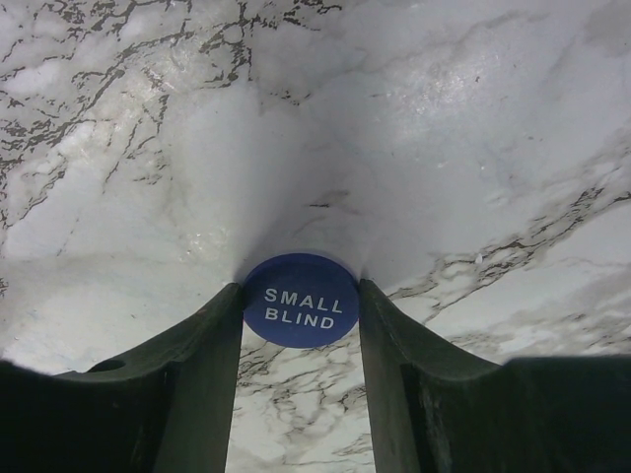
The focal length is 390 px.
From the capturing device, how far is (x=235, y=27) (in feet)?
0.331

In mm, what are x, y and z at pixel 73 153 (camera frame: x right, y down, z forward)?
(-77, -27, 121)

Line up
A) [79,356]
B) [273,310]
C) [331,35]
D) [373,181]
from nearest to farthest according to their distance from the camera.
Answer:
[331,35] < [373,181] < [273,310] < [79,356]

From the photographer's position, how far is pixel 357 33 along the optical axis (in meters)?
0.102

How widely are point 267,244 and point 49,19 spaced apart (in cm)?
8.8

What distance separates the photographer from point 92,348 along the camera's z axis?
0.563 feet

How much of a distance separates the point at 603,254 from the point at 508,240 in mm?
38

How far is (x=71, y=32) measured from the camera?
4.00 inches

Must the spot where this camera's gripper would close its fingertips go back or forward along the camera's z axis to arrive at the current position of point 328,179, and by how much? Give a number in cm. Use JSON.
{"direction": "back", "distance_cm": 2.4}

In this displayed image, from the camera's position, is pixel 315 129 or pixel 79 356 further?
pixel 79 356

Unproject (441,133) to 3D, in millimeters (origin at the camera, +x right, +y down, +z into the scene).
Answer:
(37, -32, 116)

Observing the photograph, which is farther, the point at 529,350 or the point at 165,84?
the point at 529,350

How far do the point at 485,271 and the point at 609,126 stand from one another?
61mm

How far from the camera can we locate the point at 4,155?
121 mm

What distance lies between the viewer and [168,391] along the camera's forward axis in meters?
0.068

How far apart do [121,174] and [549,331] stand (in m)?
0.178

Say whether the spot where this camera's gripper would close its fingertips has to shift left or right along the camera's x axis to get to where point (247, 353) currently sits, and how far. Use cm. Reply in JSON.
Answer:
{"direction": "left", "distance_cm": 2.6}

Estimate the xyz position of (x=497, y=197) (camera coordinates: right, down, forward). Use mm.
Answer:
(60, -14, 128)

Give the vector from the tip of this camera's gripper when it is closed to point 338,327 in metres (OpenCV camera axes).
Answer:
(0.014, 0.016, 0.006)

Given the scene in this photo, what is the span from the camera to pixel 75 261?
0.144 meters

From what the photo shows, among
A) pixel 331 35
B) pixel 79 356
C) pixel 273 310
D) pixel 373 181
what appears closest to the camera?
pixel 331 35

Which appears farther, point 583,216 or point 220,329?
point 583,216

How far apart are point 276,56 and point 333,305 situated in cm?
8.9

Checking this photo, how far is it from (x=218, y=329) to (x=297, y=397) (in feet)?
0.348

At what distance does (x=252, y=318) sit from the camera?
6.06 inches

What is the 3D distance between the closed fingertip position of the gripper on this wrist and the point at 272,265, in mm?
17

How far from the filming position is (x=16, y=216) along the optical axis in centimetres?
13.3
